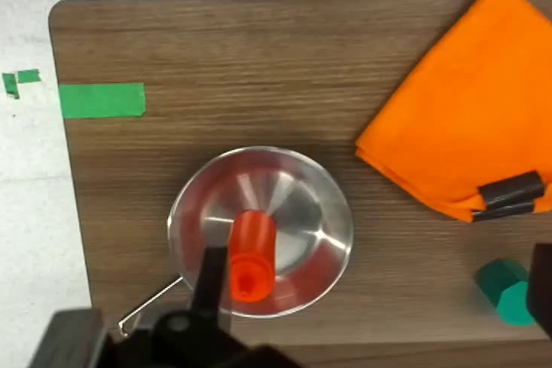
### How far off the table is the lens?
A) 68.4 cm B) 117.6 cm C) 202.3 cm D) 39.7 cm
D

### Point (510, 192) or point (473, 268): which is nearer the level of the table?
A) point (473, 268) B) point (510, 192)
A

